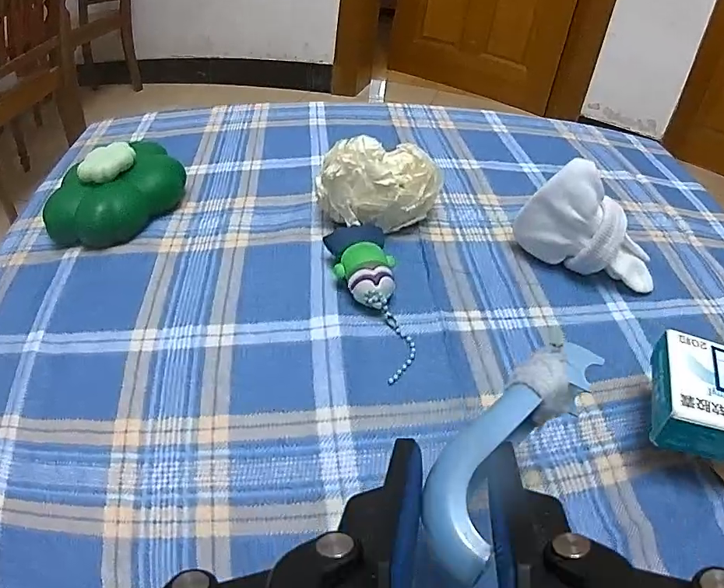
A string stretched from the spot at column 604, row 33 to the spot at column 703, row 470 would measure sixty-eight inches.
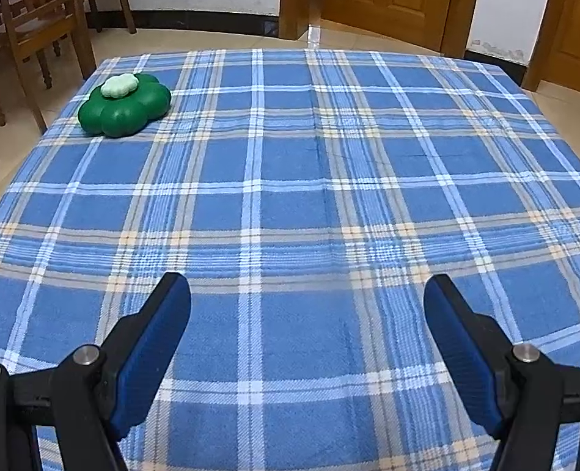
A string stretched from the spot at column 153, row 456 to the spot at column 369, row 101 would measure fourteen inches.
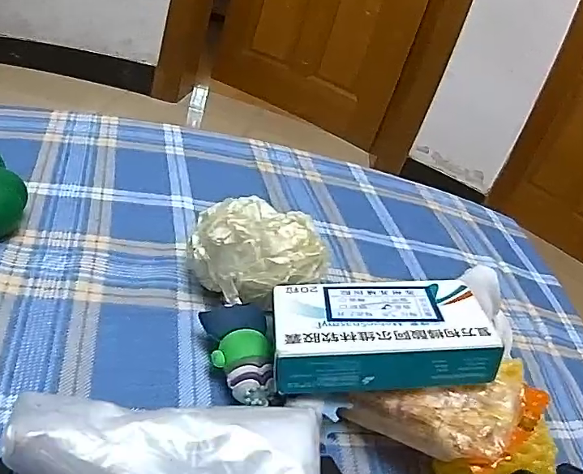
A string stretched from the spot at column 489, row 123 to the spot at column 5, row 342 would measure seventy-two inches.
